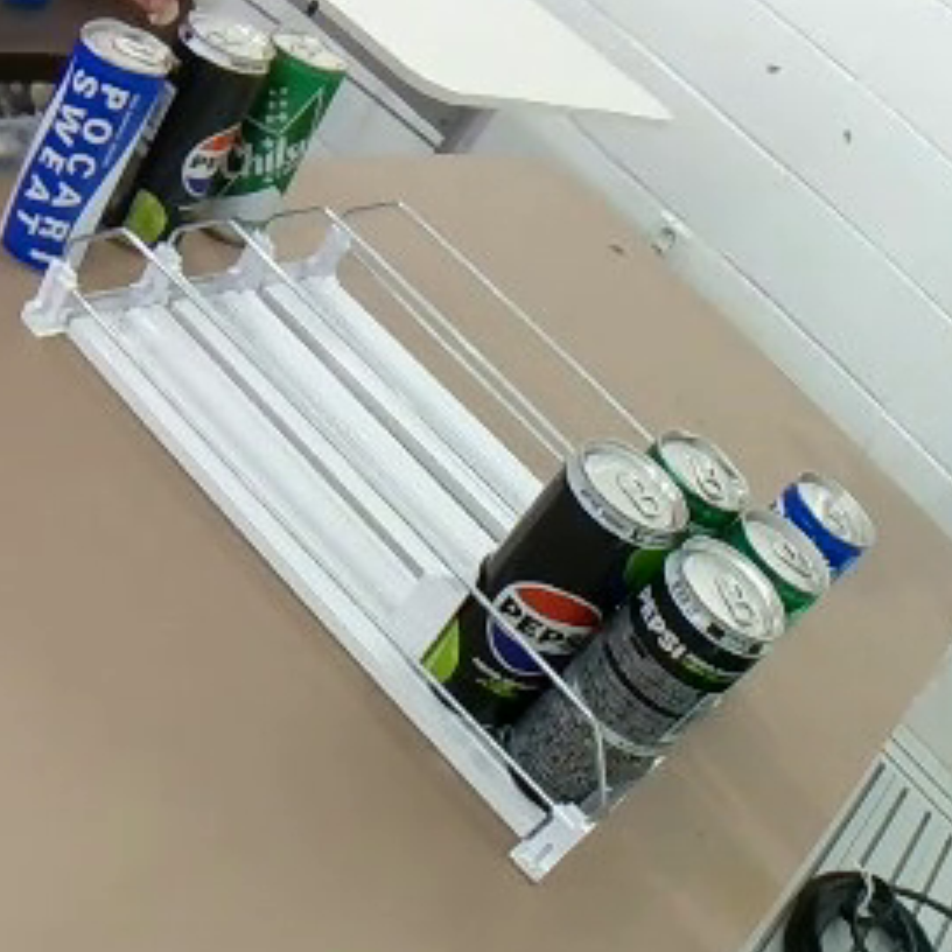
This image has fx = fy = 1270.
If you average the pixel positions of the black can at pixel <600, 530> and the blue can at pixel <817, 505>, is the result to the right or left of the black can at pixel <600, 530>? -> right
Starting from the middle of the photo, should the arm slide right or left to touch the blue can at pixel <817, 505>? -> right
